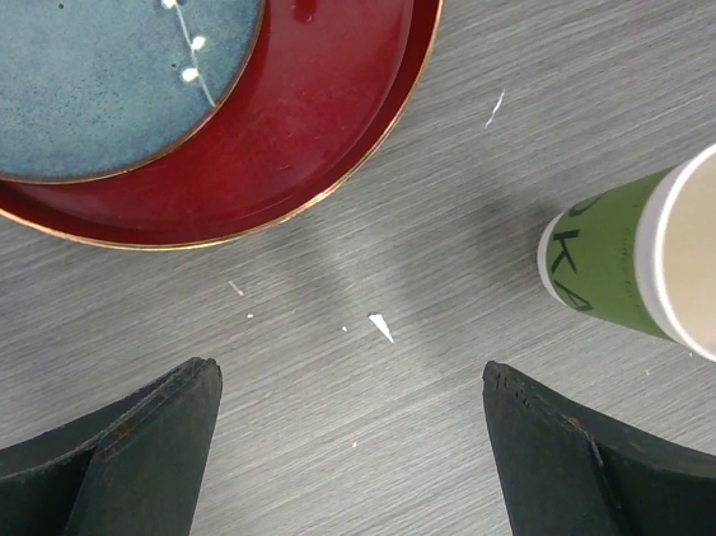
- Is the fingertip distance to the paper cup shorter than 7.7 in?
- Yep
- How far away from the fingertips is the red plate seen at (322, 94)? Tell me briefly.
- roughly 7.4 in
